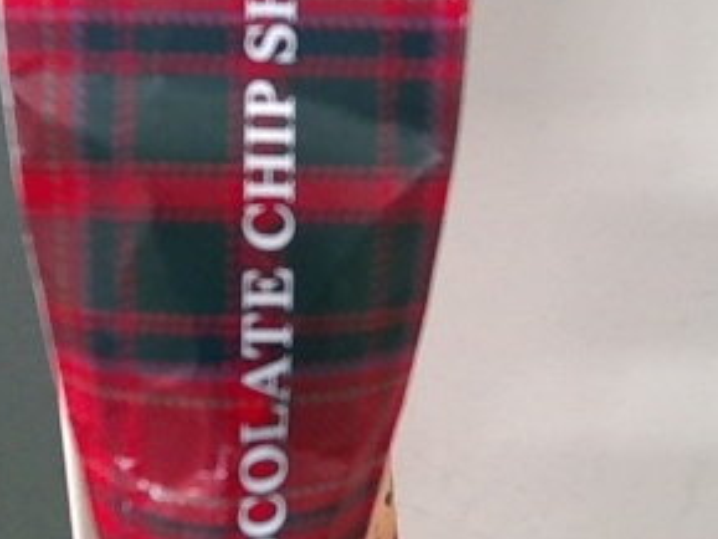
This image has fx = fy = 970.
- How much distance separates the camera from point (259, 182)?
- 72 mm.
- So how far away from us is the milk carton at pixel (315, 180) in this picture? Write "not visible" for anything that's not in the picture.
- not visible
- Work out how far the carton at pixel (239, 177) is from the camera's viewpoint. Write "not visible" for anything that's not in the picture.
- 72 mm.
